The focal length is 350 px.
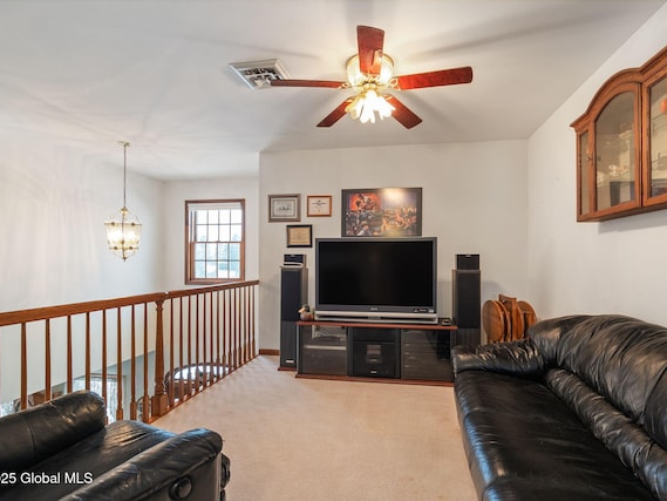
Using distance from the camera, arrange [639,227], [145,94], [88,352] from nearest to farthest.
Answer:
[639,227] < [88,352] < [145,94]

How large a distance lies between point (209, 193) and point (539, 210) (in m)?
4.87

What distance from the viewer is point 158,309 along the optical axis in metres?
2.79

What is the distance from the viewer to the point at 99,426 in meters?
1.57

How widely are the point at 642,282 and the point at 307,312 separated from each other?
2773 mm

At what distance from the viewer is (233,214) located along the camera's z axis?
593cm

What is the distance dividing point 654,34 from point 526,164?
2.04m

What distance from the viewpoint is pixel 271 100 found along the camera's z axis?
9.42ft

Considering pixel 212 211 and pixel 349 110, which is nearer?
pixel 349 110

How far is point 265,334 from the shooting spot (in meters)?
4.44

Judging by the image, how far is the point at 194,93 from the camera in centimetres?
276

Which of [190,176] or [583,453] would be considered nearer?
[583,453]

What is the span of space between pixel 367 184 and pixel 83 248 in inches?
149

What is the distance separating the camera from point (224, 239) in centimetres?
594

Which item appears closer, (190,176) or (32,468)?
(32,468)

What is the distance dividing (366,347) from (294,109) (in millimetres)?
2354

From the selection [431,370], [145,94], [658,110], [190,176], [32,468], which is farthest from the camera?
[190,176]

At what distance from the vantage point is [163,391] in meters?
2.75

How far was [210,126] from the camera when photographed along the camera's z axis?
347 cm

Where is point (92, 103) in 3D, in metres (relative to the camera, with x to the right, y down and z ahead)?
(-2.00, -1.22, 2.99)

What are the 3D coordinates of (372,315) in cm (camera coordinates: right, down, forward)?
(41, 67, 360)

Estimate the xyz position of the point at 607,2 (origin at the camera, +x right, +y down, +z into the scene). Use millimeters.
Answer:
(1390, -1252, 1707)

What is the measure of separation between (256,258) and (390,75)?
13.5 ft
